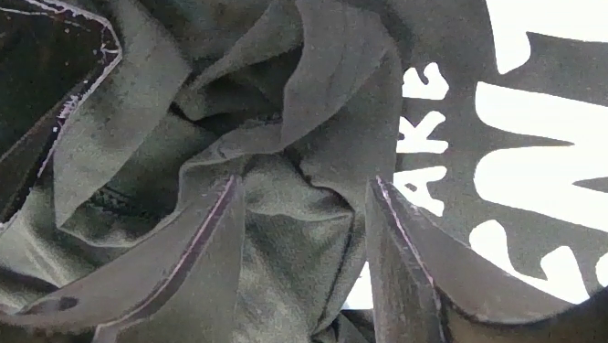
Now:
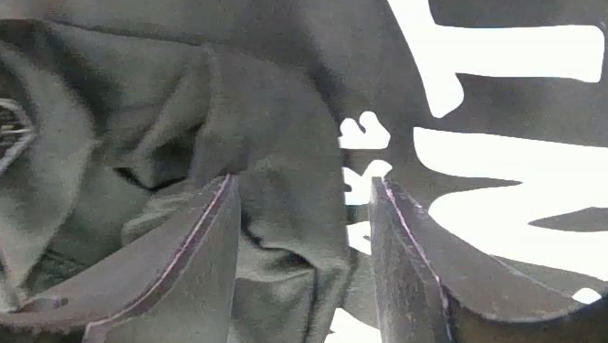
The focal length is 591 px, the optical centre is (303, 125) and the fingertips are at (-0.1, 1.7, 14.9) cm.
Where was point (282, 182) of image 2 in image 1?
[340, 126]
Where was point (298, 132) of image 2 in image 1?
[361, 75]
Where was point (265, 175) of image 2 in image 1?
[324, 119]
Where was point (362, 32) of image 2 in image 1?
out of view
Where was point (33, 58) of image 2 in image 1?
out of view
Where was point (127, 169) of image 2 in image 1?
[177, 103]
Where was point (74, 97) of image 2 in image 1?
[157, 25]
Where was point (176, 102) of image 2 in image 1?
[248, 40]
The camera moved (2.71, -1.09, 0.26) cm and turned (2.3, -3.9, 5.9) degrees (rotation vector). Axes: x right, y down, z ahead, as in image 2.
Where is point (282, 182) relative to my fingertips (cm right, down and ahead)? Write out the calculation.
Match in image 1: (340, 126)
Lens distortion: small
Corrected for the turn = (340, 126) rotated by (-2.3, 3.9, -5.9) degrees = (382, 144)
Disparity in x = 382 - 282 = 100 px
Pixels from centre = 382 - 303 = 79 px
Depth = (focal length × move right - pixels from centre × move ahead) / disparity = (591 × 2.71 - 79 × 0.26) / 100 = (1601.61 - 20.54) / 100 = 1581.07 / 100 = 15.8 cm
Right of the camera = (x - centre x) × depth / focal length = (282 - 303) × 15.8 / 591 = -0.6 cm
Down from the camera = (y - centre y) × depth / focal length = (182 - 125) × 15.8 / 591 = 1.5 cm
Offset = (right, down, depth) - fingertips = (-0.6, 1.5, 15.8) - (-0.1, 1.7, 14.9) = (-0.5, -0.2, 0.9) cm
Would the fingertips close on that exact spot? maybe
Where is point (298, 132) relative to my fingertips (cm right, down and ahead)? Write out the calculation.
Match in image 1: (361, 75)
Lens distortion: small
Corrected for the turn = (361, 75) rotated by (-2.3, 3.9, -5.9) degrees = (397, 91)
Disparity in x = 397 - 298 = 99 px
Pixels from centre = 397 - 303 = 94 px
Depth = (focal length × move right - pixels from centre × move ahead) / disparity = (591 × 2.71 - 94 × 0.26) / 99 = (1601.61 - 24.44) / 99 = 1577.17 / 99 = 15.9 cm
Right of the camera = (x - centre x) × depth / focal length = (298 - 303) × 15.9 / 591 = -0.1 cm
Down from the camera = (y - centre y) × depth / focal length = (132 - 125) × 15.9 / 591 = 0.2 cm
Offset = (right, down, depth) - fingertips = (-0.1, 0.2, 15.9) - (-0.1, 1.7, 14.9) = (0.0, -1.5, 1.0) cm
Would the fingertips close on that exact spot? no
